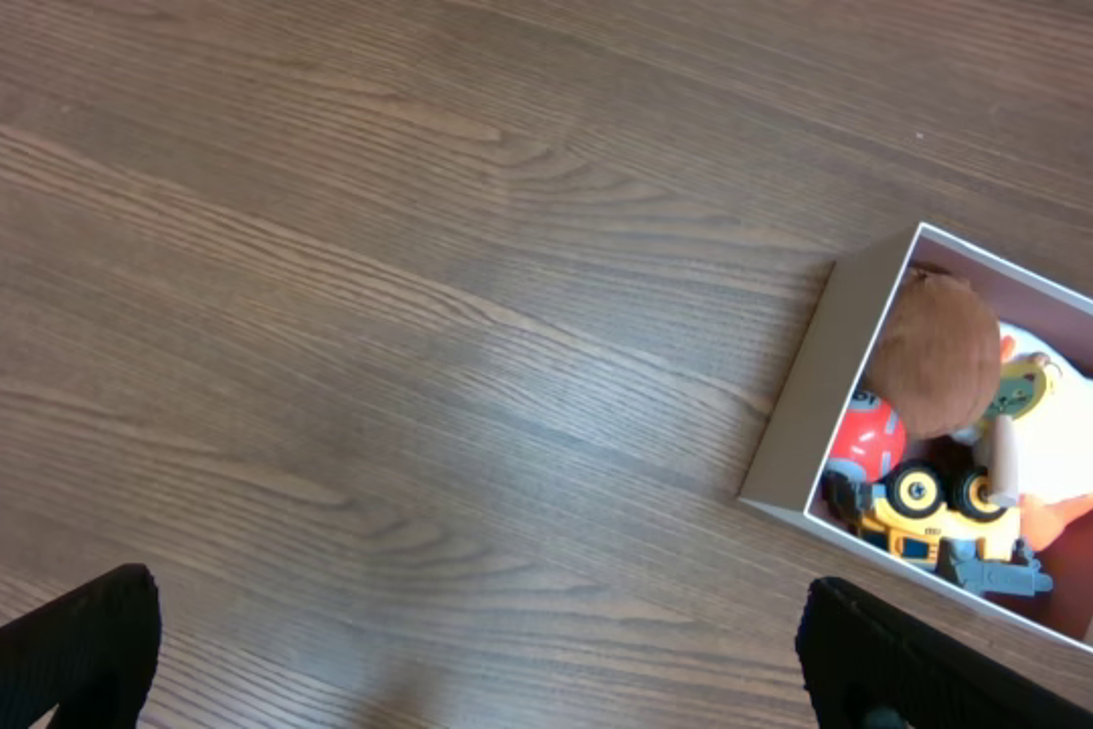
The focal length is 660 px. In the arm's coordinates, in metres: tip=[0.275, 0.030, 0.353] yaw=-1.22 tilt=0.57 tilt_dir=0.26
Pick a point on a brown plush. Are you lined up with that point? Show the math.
Brown plush: at (934, 363)
Where the gripper would land: (452, 472)
Offset right in the image: about 0.287 m
Offset up in the image: about 0.071 m
Image right, in the arm's axes = (cos(yaw), sin(yaw)) = (cos(-1.22), sin(-1.22)) = (0.344, -0.939)
Image up, in the arm's axes = (-sin(yaw), cos(yaw)) = (0.939, 0.344)
Move = offset right * image right + offset up * image up = 0.287 * (0.344, -0.939) + 0.071 * (0.939, 0.344) = (0.165, -0.245) m
Target = tip + move = (0.275, 0.030) + (0.165, -0.245) = (0.440, -0.215) m
Distance to move = sqrt(0.165^2 + (-0.245)^2) = 0.295 m
Lined up (within 0.02 m)? 0.295 >= 0.02, so no
